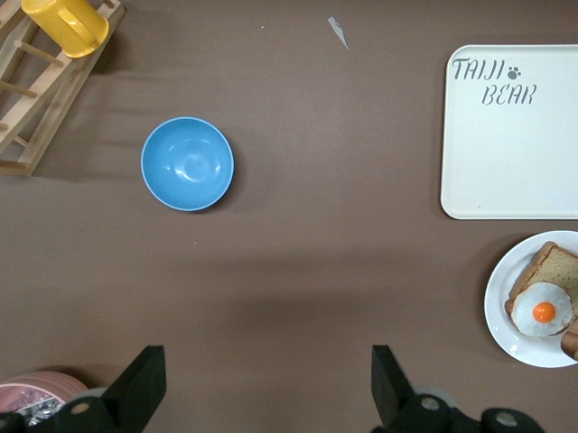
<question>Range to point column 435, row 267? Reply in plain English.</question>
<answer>57.0 cm, roughly.</answer>
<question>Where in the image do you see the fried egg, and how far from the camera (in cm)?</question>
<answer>column 542, row 309, 53.7 cm</answer>
